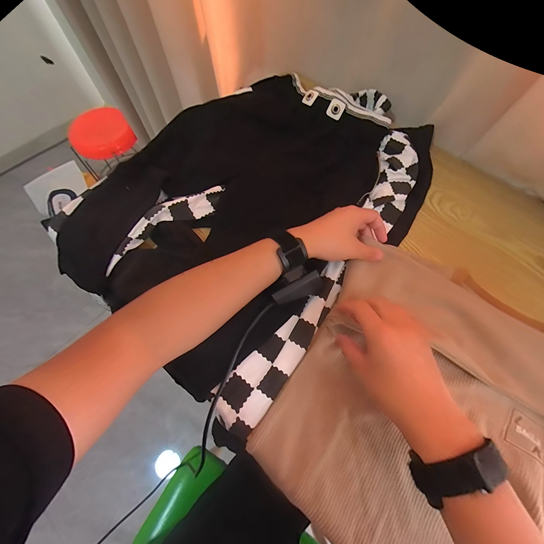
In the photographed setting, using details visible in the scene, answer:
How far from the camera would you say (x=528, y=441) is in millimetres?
294

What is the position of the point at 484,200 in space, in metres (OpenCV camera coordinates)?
(0.381, -0.128, 0.455)

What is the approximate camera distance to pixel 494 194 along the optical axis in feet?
1.519

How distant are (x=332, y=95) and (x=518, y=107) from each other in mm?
274

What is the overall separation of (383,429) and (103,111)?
1.839 m

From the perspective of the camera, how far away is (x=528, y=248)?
0.409m

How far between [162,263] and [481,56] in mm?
556

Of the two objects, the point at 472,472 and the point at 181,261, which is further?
the point at 181,261

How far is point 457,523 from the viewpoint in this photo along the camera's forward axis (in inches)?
7.46

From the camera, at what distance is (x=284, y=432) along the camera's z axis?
0.293 meters

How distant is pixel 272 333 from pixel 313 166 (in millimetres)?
300

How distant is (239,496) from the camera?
0.430m

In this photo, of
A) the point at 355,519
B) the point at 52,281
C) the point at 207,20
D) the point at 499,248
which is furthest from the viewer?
the point at 52,281

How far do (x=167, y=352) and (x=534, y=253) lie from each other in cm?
56.0

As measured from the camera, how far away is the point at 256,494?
439 millimetres

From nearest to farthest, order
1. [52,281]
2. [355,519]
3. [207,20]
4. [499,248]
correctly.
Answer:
[355,519] → [499,248] → [207,20] → [52,281]

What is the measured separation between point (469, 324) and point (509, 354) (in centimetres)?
5.7

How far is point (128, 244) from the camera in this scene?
14.00 inches

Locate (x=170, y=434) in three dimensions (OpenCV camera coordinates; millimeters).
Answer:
(-379, 610, 950)

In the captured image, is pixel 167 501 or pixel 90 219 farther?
pixel 167 501

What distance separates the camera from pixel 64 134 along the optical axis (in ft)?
5.612

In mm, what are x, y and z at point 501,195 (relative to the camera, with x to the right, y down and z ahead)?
(418, -139, 462)

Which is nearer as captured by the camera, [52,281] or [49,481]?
[49,481]
